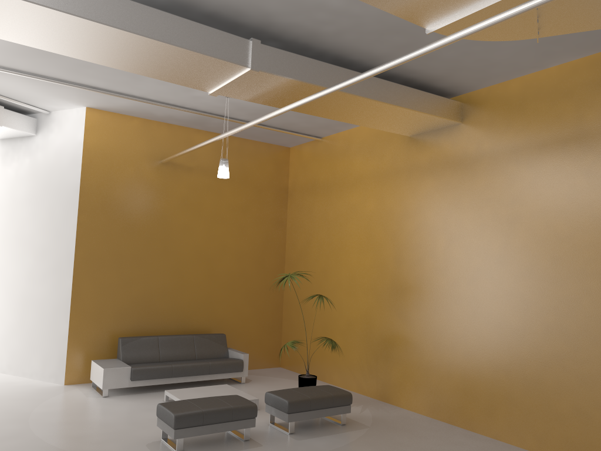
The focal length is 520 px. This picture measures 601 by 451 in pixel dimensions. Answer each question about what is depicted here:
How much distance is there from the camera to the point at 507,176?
21.5ft

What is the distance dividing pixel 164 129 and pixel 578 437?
7.71m

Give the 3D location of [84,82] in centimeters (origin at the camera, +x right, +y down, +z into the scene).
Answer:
(-308, -204, 742)

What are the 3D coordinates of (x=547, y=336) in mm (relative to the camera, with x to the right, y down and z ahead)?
(2831, 1266, 5956)

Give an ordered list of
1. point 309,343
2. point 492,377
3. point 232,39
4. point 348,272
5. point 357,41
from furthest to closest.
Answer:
1. point 309,343
2. point 348,272
3. point 492,377
4. point 357,41
5. point 232,39

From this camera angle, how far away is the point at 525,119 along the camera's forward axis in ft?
21.1

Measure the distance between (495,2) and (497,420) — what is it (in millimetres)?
4843

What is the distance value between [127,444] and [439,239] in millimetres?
4752

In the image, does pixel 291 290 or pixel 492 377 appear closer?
pixel 492 377

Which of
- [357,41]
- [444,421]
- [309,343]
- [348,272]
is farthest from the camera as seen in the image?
[309,343]

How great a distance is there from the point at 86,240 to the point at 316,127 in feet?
14.2

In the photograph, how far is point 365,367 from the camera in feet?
27.6

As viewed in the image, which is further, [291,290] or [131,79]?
[291,290]

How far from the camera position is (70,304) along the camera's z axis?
27.3 feet

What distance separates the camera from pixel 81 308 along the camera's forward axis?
8414 mm

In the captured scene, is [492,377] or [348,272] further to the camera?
[348,272]

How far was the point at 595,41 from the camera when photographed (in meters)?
5.49

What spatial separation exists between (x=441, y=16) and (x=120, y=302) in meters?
6.83

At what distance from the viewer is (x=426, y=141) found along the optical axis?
304 inches

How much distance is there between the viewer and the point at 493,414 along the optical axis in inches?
254

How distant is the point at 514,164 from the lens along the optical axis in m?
6.49

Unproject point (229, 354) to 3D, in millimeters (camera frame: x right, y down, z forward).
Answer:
(-1260, 2295, 9271)

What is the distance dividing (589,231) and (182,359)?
6402 millimetres
